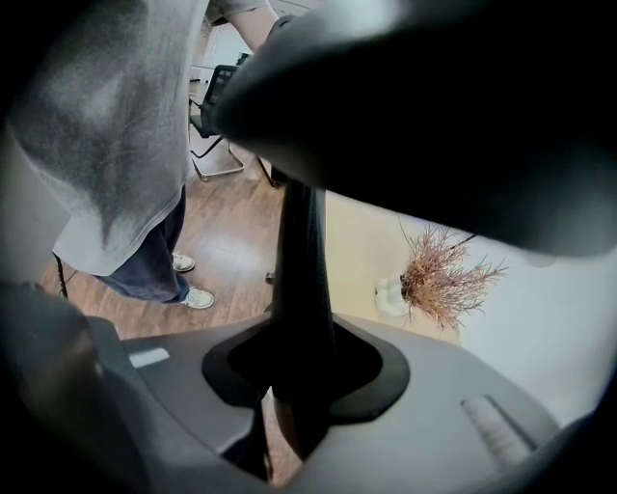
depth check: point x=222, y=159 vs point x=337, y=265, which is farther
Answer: It would be point x=222, y=159.
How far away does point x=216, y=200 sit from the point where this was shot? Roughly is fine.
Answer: Depth: 1068 millimetres.
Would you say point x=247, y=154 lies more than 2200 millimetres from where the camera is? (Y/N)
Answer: N
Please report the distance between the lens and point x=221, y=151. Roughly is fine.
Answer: Approximately 1371 millimetres.
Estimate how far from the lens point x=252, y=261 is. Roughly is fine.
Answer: About 976 millimetres from the camera.
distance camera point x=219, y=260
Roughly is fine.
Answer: The depth is 868 millimetres.
